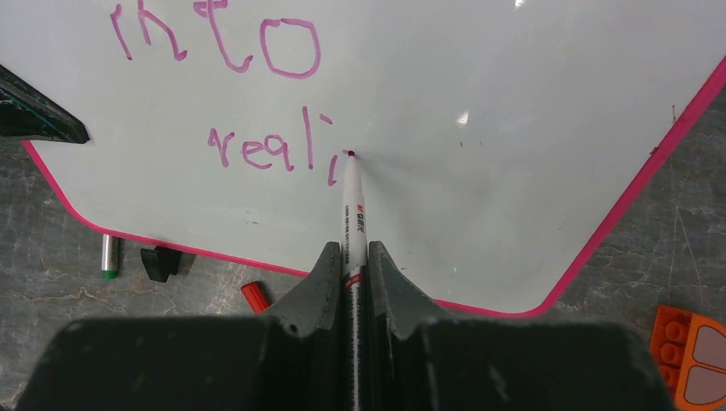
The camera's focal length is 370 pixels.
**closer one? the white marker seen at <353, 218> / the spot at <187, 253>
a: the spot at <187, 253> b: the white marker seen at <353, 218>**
b

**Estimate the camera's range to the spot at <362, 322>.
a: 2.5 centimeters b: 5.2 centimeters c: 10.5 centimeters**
c

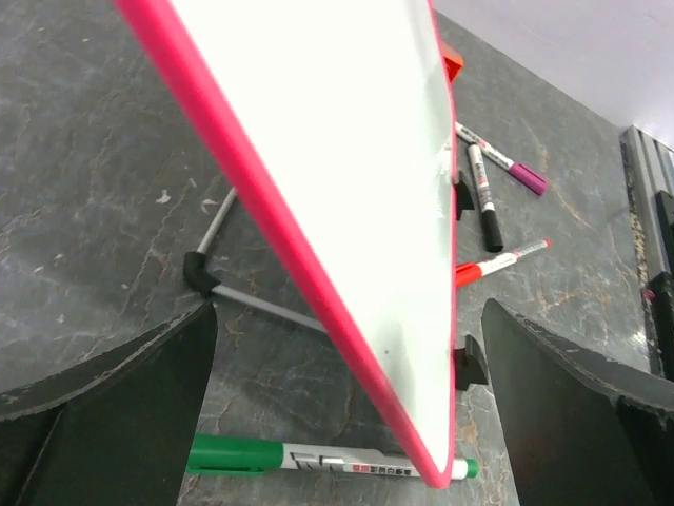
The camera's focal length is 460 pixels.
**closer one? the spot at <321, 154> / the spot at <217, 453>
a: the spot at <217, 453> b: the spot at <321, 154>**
b

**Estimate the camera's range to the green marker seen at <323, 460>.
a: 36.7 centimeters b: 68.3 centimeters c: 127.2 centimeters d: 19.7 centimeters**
d

